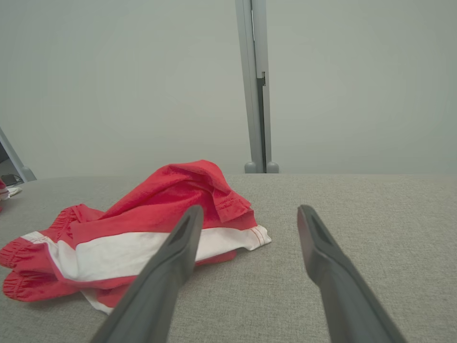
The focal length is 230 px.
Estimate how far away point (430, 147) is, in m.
0.646
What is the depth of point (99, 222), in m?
0.220
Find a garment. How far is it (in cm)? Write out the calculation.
Pixel: (85, 256)
Endpoints: (7, 296), (238, 194)
Size in the image = √((238 - 7)² + (296 - 194)²) = 253 px
Real size ≈ 23.8 cm
Distance = focal length × real size / size in the image = 230 × 23.8 / 253 = 21.6 cm
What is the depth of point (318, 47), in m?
0.574
